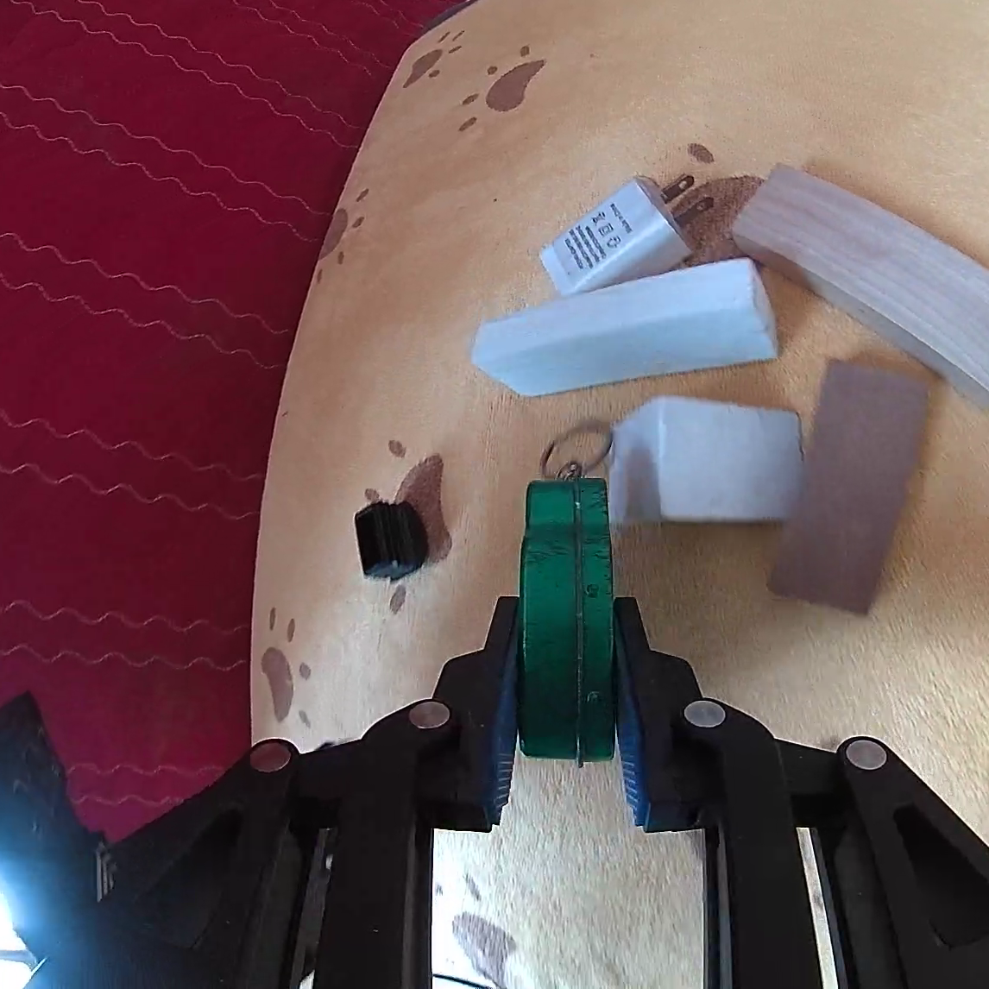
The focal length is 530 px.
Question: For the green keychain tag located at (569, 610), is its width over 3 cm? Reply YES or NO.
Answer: NO

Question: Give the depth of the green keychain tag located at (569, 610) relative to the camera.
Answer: 10.3 cm

